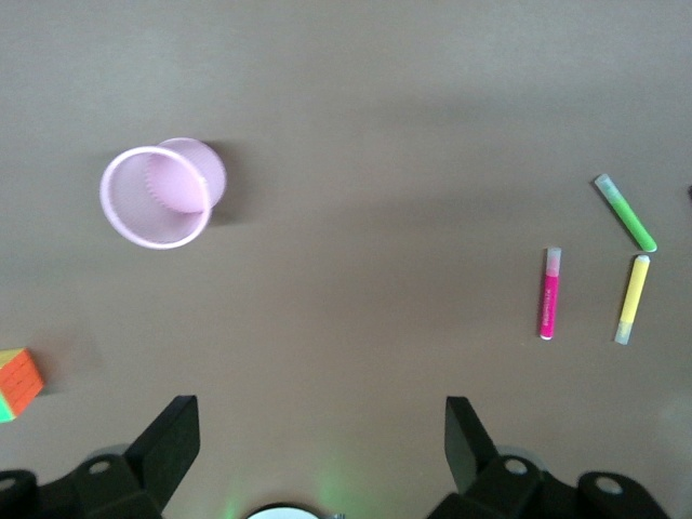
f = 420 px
Input: depth from camera for the point at x=124, y=451
A: 0.079 m
B: 0.115 m
Output: B: 0.115 m
Input: how far is the point at x=311, y=491 from the point at x=412, y=440 in real life
A: 0.066 m
B: 0.108 m
C: 0.179 m
D: 0.295 m
Output: C: 0.179 m
Input: Quick one: depth of the point at x=311, y=491?
A: 0.650 m
B: 1.000 m
C: 1.539 m
Output: A: 0.650 m
Input: In terms of distance from the camera, by what margin does the point at x=429, y=380 exceed the point at x=428, y=90?
A: 0.033 m
B: 0.315 m
C: 0.070 m
D: 0.148 m
Output: D: 0.148 m
Input: the depth at the point at x=129, y=491?
A: 0.178 m
B: 0.348 m
C: 0.091 m
D: 0.681 m
Output: C: 0.091 m
Input: Could you check if the point at x=137, y=458 is closer to the camera than 0.084 m?
A: Yes
B: No
Output: B: No
Input: Give the depth of the point at x=412, y=440 relative to the camera.
A: 0.298 m
B: 0.628 m
Output: B: 0.628 m
